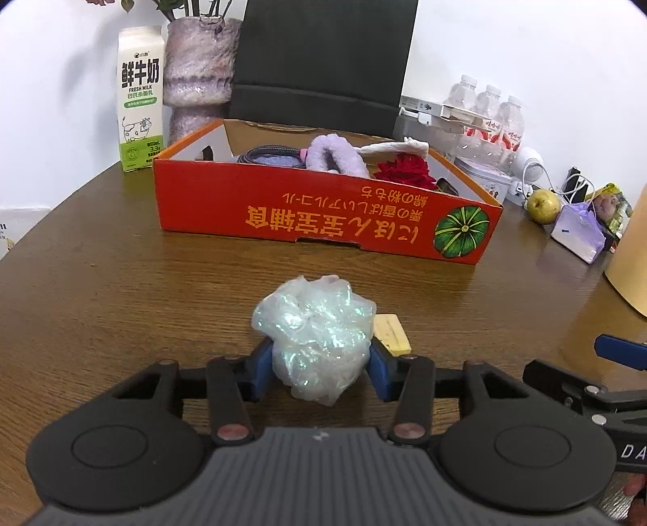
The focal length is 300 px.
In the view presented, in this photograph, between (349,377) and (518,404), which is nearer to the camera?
(518,404)

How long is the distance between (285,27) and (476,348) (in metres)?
0.458

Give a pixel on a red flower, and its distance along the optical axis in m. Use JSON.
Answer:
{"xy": [406, 170], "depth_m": 0.267}

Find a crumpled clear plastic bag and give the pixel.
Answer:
(316, 328)

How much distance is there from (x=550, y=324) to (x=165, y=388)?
30.9 cm

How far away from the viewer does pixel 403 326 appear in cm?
20.5

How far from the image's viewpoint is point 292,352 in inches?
4.79

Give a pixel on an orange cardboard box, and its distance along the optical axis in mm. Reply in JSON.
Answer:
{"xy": [323, 214], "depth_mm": 250}

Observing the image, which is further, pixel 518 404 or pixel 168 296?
pixel 168 296

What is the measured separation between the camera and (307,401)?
0.482 ft

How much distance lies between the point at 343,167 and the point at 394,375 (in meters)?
0.203

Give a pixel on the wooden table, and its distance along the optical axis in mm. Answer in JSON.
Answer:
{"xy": [121, 283], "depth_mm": 193}

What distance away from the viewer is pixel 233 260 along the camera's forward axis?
238 mm

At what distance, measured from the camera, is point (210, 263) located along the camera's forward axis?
0.751ft

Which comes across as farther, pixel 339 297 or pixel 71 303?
pixel 71 303

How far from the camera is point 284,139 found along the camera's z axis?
1.371 ft

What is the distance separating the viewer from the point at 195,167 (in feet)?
0.713

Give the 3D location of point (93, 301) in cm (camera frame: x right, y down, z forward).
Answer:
(-16.7, 2.3, 17.3)

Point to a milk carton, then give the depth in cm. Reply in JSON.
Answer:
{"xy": [139, 101], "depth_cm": 32.6}

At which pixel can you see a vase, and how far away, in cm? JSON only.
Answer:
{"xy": [198, 73], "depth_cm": 34.0}

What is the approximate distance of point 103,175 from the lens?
35.9cm

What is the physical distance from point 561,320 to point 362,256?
22.2 centimetres

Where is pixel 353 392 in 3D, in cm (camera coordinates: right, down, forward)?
(1.7, 6.7, 15.6)
